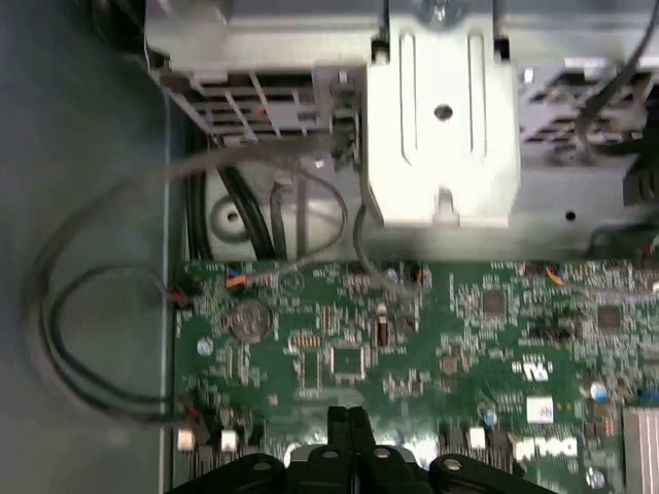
The range from the camera to the grey metal bracket @ x=443, y=124 is 12.7 cm.
Between the spot at pixel x=400, y=106 and the spot at pixel x=596, y=257, the nearer to the camera turns out to be the spot at pixel x=400, y=106.
The distance of the spot at pixel x=491, y=172 from the spot at pixel x=400, y=106 is about 3.5 cm.
The spot at pixel x=491, y=172 is at a depth of 12.6 cm.
The camera is separated from the spot at pixel x=526, y=140 by 20.8 cm.
Measured from the camera, the farther of the spot at pixel x=466, y=321 and the spot at pixel x=369, y=180 is the spot at pixel x=466, y=321.
